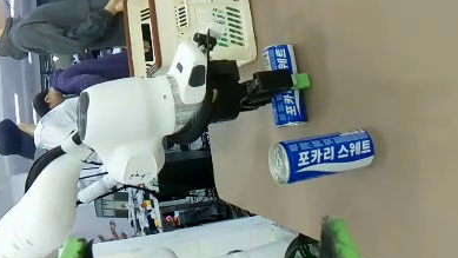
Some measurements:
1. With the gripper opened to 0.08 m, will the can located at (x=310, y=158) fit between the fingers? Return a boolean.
True
